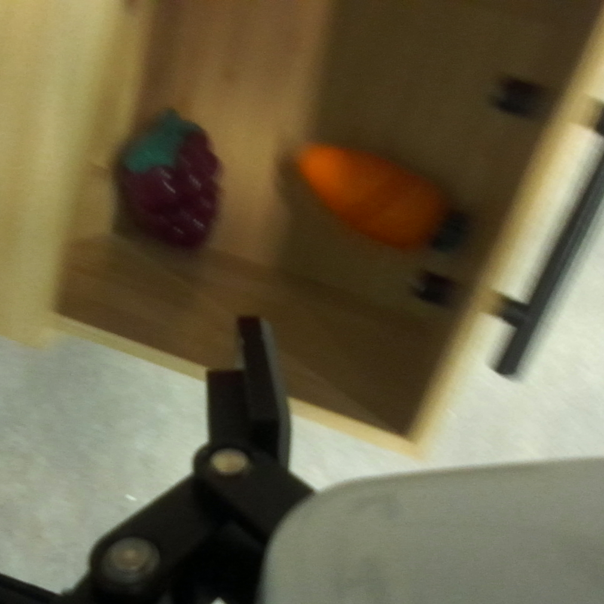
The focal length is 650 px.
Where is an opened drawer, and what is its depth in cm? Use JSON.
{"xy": [470, 330], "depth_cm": 19.9}
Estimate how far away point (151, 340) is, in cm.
23.5
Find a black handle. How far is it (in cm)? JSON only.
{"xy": [591, 214], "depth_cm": 23.3}
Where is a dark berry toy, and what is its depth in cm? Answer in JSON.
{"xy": [174, 186], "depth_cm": 32.4}
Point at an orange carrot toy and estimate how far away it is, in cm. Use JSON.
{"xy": [375, 197], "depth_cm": 30.5}
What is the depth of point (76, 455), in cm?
45.8
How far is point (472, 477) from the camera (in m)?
0.081
